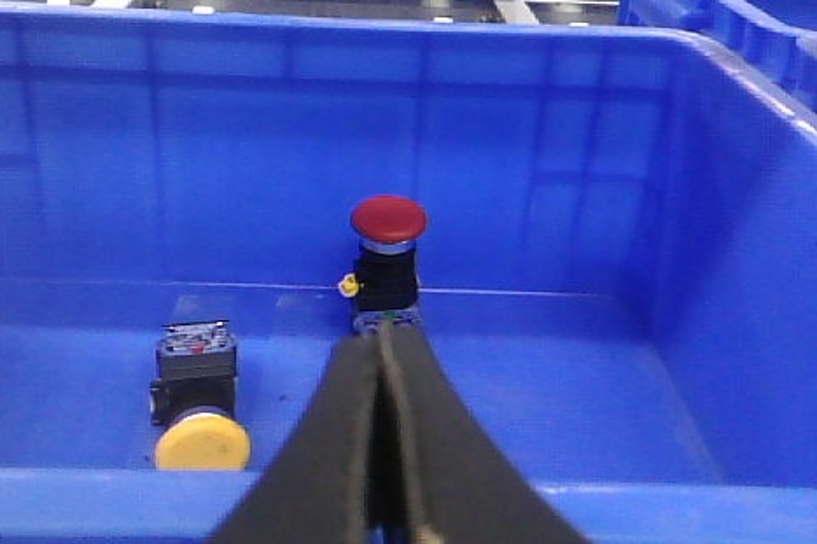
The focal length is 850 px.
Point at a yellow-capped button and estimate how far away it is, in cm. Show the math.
Location: (200, 417)
Endpoints: (158, 440), (251, 440)
Apparent span = 251 - 158 = 93 px
Real span ≈ 3.4 cm
Depth = focal length · real span / apparent span = 850 · 3.4 / 93 = 31.1 cm
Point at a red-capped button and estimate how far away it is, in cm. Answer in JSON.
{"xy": [387, 245], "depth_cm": 39.4}
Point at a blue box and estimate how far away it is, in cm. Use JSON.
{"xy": [186, 502], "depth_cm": 14.9}
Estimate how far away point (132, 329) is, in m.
0.42
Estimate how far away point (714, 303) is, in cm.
37.4
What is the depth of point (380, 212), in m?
0.41
